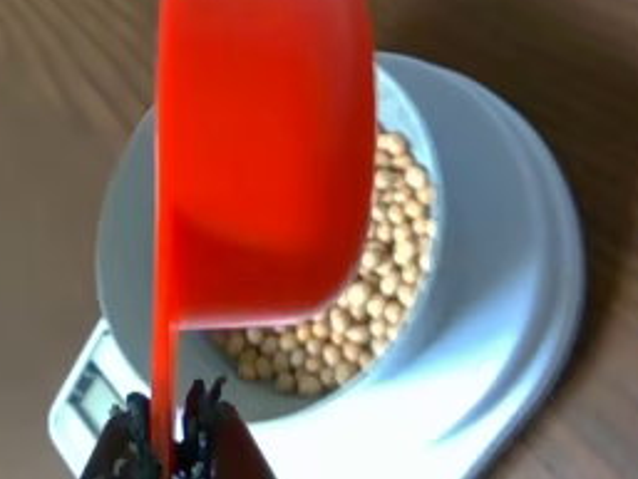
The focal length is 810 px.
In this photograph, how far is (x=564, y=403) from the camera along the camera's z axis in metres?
0.28

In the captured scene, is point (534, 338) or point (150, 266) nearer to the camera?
point (534, 338)

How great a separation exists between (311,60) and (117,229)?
0.19 m

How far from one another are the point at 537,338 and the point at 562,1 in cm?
12.5

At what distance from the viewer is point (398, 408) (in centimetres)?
26.0

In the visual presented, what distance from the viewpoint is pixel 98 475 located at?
8.0 cm

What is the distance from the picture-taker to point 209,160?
94mm

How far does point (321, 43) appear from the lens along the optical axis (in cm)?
10.1

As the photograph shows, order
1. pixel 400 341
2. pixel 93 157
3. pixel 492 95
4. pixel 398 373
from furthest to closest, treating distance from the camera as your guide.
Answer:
pixel 93 157 → pixel 492 95 → pixel 398 373 → pixel 400 341

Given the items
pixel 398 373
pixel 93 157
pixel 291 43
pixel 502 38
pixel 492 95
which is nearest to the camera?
pixel 291 43

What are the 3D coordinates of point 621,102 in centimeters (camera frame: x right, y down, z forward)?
(9.6, -4.5, 28.6)

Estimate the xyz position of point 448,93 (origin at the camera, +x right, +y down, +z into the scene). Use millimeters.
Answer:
(40, -47, 269)

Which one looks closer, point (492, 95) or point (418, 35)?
point (492, 95)

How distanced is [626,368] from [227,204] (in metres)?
0.20

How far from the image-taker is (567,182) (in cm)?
28.9

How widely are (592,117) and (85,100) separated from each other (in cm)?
24.8

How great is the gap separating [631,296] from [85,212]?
0.25m

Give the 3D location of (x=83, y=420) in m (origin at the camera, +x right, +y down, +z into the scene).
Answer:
(-0.103, 0.079, 0.343)

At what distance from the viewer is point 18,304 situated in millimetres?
404

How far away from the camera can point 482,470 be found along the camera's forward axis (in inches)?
10.82

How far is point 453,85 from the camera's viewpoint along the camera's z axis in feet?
0.89

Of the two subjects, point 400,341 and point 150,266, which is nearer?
point 400,341

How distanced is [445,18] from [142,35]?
0.16m
